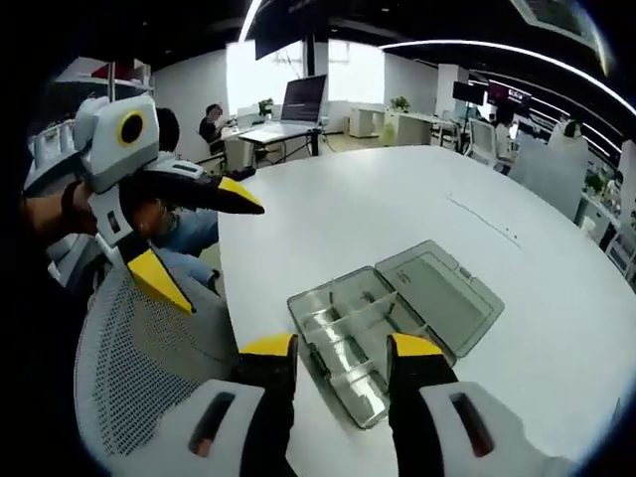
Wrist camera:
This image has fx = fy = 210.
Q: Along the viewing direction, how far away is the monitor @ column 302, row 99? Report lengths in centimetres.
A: I'd say 79.6 centimetres.
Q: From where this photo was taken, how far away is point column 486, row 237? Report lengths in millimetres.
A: 386 millimetres from the camera.
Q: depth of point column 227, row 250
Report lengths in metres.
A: Looks like 0.366 metres.
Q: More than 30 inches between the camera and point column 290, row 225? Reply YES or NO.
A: NO
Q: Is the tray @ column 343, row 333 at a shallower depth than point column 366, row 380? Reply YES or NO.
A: NO
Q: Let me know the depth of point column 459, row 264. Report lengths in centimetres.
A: Roughly 27.0 centimetres from the viewpoint.
